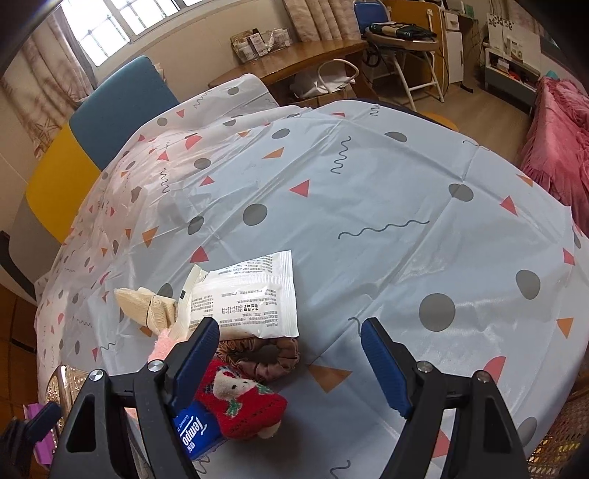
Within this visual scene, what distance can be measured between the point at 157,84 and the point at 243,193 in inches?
27.70

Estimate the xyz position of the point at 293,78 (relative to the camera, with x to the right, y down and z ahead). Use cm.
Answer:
(1.6, -65.2, 63.6)

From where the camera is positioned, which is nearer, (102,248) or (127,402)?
(127,402)

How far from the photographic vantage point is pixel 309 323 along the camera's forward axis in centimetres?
18.2

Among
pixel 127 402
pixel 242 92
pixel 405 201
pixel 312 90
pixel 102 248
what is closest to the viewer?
pixel 127 402

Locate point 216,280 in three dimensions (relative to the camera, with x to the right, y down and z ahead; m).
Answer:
(-0.063, 0.020, 0.189)

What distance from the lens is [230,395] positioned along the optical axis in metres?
0.133

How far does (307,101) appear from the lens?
649mm

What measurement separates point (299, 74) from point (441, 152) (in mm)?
663

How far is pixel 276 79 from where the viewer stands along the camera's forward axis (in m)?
0.510

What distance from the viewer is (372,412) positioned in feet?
0.426

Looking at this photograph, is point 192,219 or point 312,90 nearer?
point 192,219

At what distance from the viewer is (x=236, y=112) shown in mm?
485

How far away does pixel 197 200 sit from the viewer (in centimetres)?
31.0

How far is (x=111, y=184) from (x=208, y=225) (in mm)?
377

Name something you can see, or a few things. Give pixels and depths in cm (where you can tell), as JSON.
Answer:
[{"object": "blue tissue pack", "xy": [199, 431]}, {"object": "red knitted sock", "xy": [243, 405], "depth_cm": 12.7}, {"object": "brown scrunchie", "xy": [265, 354], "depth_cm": 17.4}, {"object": "white printed sachet", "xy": [250, 295], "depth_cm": 18.0}]

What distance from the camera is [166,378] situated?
64mm

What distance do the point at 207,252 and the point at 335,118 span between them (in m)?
0.276
